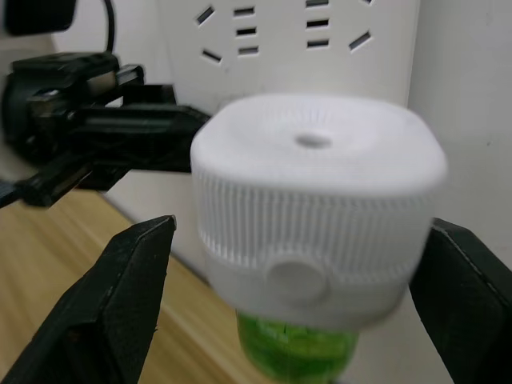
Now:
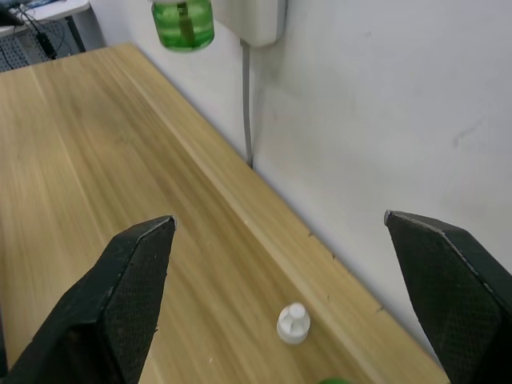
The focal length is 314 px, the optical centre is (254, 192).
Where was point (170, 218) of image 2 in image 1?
on the gripper
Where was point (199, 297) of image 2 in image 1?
out of view
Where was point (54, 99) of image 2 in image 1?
out of view
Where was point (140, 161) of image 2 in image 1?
hidden
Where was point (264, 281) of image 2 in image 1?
out of view
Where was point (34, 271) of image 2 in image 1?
out of view
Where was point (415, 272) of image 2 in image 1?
on the gripper
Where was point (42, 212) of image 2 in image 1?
out of view
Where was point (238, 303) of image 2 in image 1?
out of view
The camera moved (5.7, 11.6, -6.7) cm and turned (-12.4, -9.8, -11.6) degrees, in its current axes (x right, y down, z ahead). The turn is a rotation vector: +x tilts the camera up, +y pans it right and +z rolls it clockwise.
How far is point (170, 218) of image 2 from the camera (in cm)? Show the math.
In image 1: it moves with the camera, so can't triangulate
Depth by eye: about 10.3 cm
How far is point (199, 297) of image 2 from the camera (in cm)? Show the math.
In image 1: out of view, so can't triangulate
Depth by eye: about 30.4 cm
